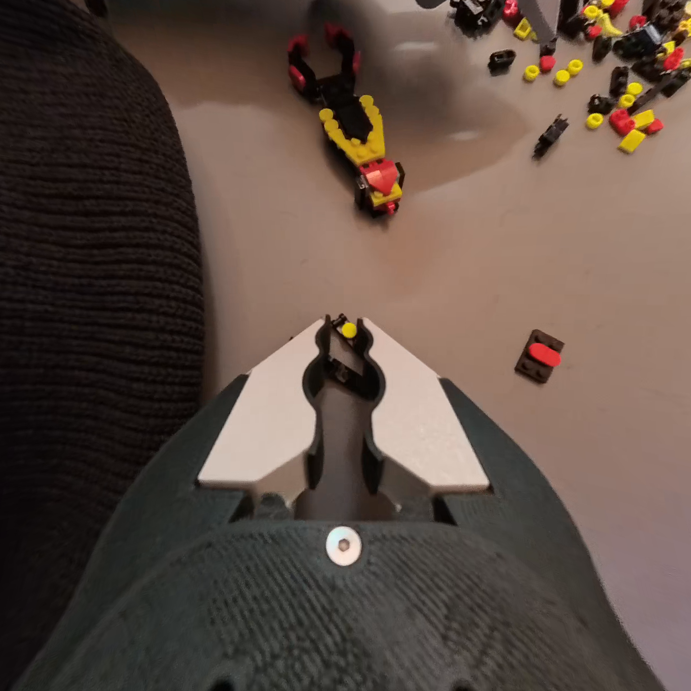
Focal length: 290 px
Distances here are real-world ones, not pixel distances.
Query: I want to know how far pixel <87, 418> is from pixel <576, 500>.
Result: 0.218m
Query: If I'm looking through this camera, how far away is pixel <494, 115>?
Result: 0.177m
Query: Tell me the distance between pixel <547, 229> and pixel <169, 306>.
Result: 0.198m
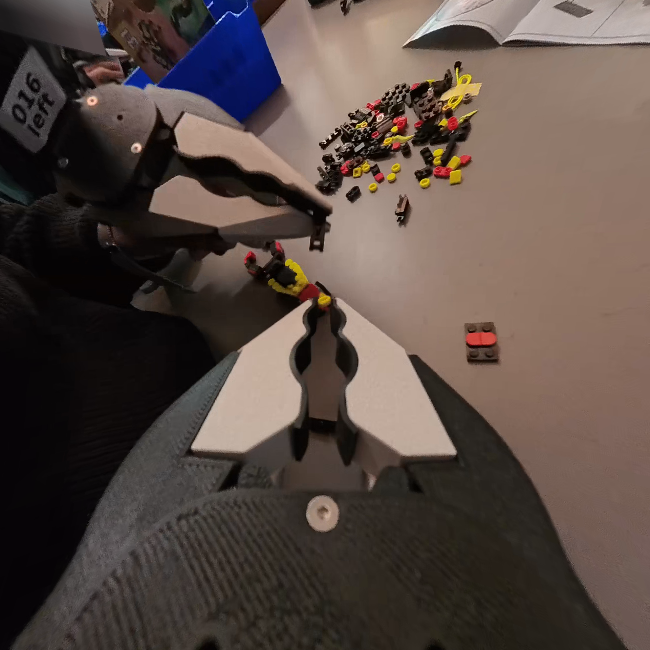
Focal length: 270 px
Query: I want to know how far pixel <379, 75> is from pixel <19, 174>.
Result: 0.991m
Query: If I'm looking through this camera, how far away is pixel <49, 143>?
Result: 0.152m
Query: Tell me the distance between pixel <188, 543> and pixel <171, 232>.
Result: 0.150m
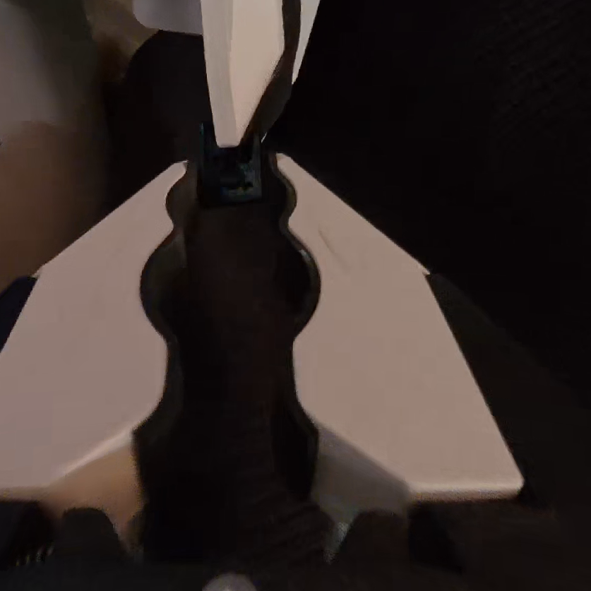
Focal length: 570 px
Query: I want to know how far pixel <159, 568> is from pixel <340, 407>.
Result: 0.030m
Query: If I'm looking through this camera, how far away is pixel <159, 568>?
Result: 0.056m
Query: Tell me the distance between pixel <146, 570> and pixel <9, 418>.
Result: 0.029m
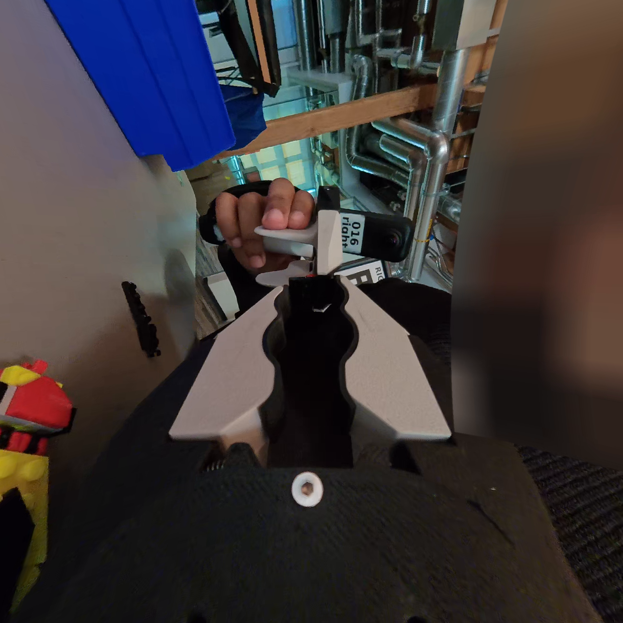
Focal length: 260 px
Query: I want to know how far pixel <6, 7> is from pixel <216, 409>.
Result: 0.255m
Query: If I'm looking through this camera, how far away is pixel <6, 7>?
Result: 0.146m
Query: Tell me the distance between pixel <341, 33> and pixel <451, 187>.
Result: 3.245m
